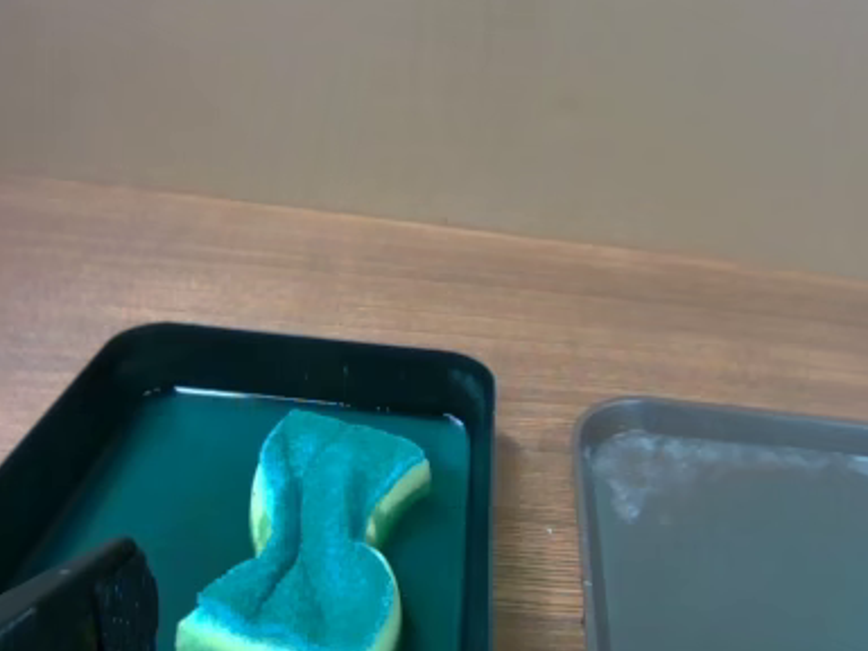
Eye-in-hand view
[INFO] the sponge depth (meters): 0.244
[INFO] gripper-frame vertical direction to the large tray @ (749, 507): down
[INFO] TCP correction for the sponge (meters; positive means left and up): +0.076, -0.127
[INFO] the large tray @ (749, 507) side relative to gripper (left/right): right
